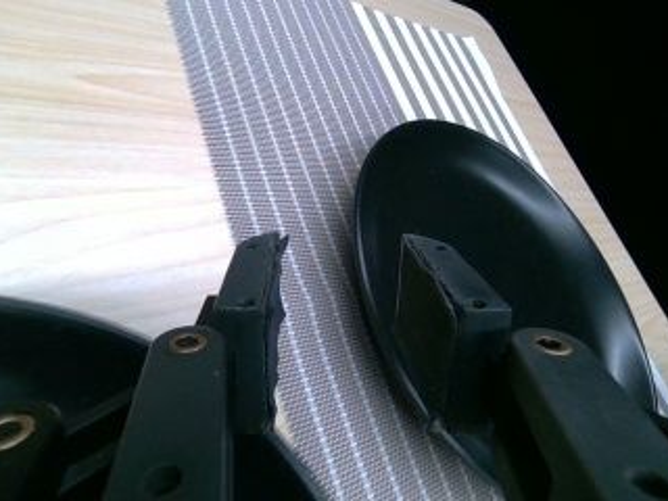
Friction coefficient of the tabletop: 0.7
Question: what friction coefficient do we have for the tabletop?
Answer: 0.7

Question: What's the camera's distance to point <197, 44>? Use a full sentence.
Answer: From the lens, point <197, 44> is about 22.9 cm away.

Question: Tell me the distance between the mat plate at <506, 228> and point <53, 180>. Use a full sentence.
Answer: The straight-line distance between the mat plate at <506, 228> and point <53, 180> is 25.7 cm.

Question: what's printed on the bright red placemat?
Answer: It's grey, not red, with white stripes.

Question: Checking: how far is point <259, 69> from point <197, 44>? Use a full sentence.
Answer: The vector from point <259, 69> to point <197, 44> has a length of 3.5 cm.

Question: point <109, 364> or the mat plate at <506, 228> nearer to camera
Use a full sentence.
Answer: For point <109, 364> versus the mat plate at <506, 228>, closer to the camera is point <109, 364>.

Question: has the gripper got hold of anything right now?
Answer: No, it looks open, with the rim of a black plate between its fingers.

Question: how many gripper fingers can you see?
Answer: There are two gripper fingers in view.

